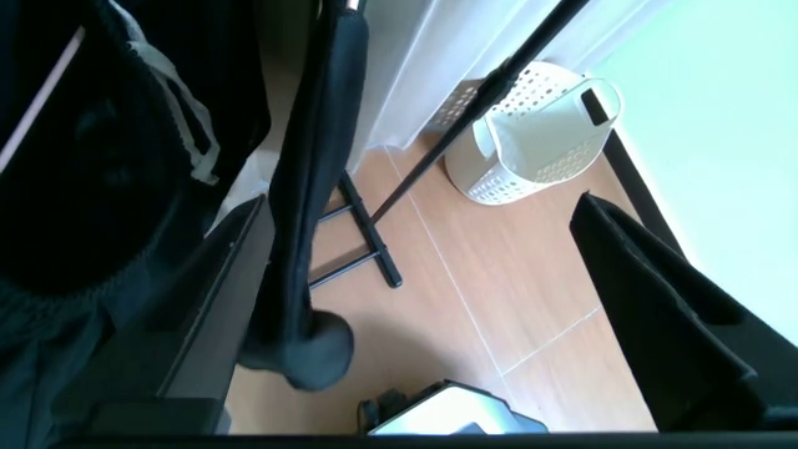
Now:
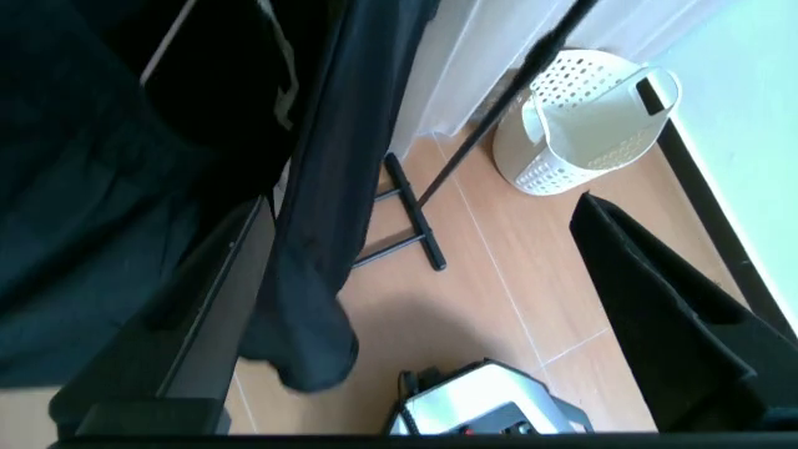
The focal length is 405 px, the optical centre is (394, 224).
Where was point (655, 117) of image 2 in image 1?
[600, 128]
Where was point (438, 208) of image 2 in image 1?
[391, 223]
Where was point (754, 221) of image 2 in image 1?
[689, 222]
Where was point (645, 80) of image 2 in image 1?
[589, 91]
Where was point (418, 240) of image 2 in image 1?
[372, 257]
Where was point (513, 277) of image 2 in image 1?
[469, 289]
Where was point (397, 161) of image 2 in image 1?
[347, 176]
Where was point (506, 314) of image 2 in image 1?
[464, 327]
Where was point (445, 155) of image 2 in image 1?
[398, 168]
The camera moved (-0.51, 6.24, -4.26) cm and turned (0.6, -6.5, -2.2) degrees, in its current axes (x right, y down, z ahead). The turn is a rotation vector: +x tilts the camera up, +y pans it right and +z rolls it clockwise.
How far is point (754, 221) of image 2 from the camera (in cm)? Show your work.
In image 1: (689, 222)
Lens distortion: small
Without the rotation = (689, 222) rotated by (-0.6, 6.5, 2.2) degrees = (766, 240)
Shift in y = 240 - 221 = 19 px
Pixels from centre = 240 - 224 = 16 px
Depth = (focal length * move down - pixels from centre * move ahead) / shift = (405 * 6.24 - 16 * (-4.26)) / 19 = (2527.2 - (-68.16)) / 19 = 2595.36 / 19 = 136.6 cm
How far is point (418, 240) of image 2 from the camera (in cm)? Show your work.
In image 1: (372, 257)
Lens distortion: small
Without the rotation = (372, 257) rotated by (-0.6, 6.5, 2.2) degrees = (417, 261)
Shift in y = 261 - 240 = 21 px
Pixels from centre = 261 - 224 = 37 px
Depth = (focal length * move down - pixels from centre * move ahead) / shift = (405 * 6.24 - 37 * (-4.26)) / 21 = (2527.2 - (-157.62)) / 21 = 2684.82 / 21 = 127.8 cm
